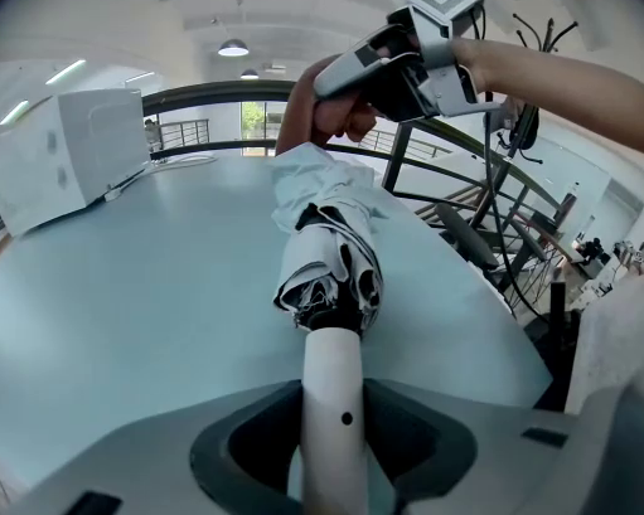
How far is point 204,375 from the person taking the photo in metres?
0.095

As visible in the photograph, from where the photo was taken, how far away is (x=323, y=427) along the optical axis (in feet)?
0.214

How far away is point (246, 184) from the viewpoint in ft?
1.226

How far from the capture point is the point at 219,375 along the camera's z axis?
97 millimetres

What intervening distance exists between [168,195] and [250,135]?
6155mm

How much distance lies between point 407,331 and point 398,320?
0.49 inches

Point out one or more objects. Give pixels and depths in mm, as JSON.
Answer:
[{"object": "bunched canopy", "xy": [332, 257], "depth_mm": 109}, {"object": "cloth", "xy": [322, 186], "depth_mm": 175}]

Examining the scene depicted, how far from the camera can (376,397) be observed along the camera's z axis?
0.070 metres

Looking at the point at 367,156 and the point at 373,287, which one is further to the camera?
the point at 367,156

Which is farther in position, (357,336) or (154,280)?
(154,280)

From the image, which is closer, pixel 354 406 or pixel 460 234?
pixel 354 406

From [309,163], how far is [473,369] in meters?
0.244

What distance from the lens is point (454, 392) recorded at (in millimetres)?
98

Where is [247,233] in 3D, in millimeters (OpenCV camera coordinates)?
(-90, -30, 226)

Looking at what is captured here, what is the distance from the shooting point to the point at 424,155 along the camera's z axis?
160.20 inches

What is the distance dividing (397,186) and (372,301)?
4.117 feet

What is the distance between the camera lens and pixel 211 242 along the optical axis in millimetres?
206

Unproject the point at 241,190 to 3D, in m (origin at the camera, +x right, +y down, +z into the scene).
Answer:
(-0.151, -0.128, 0.343)
